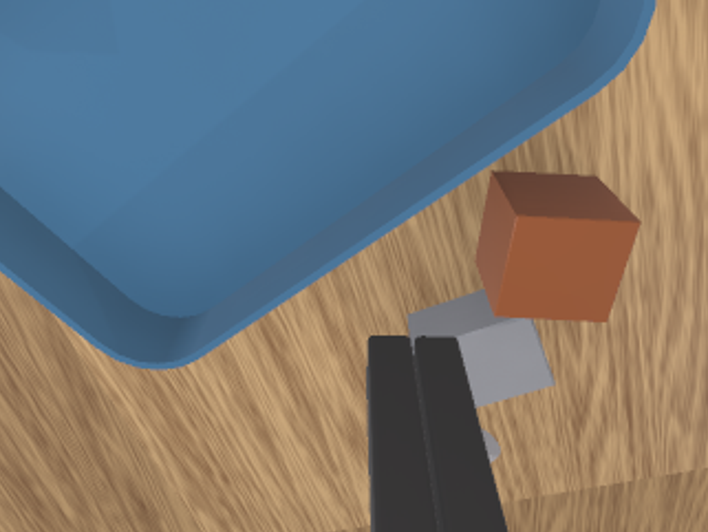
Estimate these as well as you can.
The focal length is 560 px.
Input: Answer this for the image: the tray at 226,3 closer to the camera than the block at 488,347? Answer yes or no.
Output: Yes.
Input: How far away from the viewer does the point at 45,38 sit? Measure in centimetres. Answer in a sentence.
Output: The point at 45,38 sits 16.3cm from the camera.
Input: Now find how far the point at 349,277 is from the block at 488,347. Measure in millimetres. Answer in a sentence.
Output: As the crow flies, the block at 488,347 to the point at 349,277 is 56mm.
